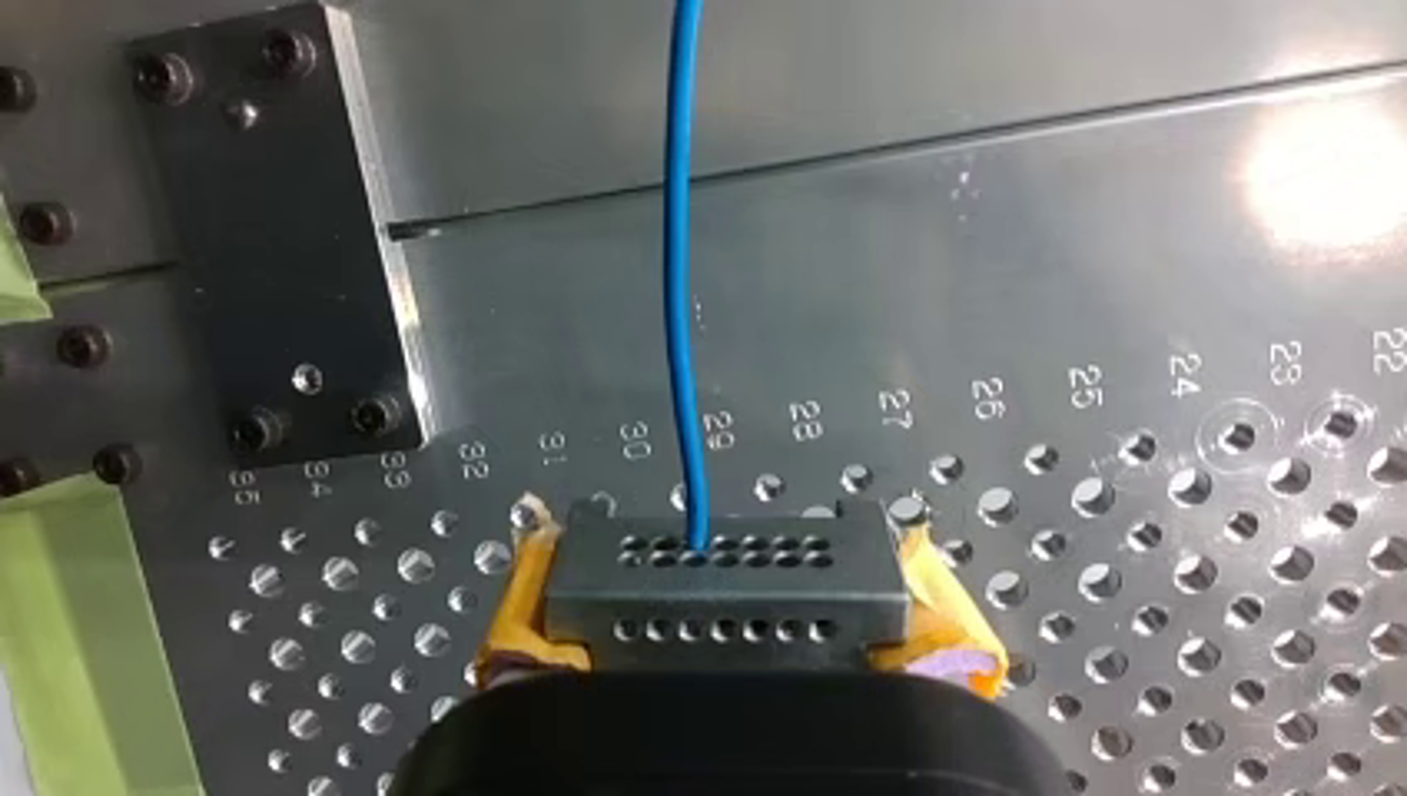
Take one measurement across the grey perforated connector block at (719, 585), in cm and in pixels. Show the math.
Real span ≈ 4.0 cm
Endpoints: (549, 585), (904, 585)
Span in the image = 904 − 549 = 355 px
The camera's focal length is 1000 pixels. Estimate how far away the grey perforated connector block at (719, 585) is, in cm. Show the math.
Depth = focal length × real span / span in the image = 1000 × 4.0 / 355 = 11.3 cm
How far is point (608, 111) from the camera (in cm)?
21.4
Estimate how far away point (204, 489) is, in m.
0.250
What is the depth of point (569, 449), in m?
0.234
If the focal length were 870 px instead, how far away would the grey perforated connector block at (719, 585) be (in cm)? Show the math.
Depth = focal length × real span / span in the image = 870 × 4.0 / 355 = 9.8 cm
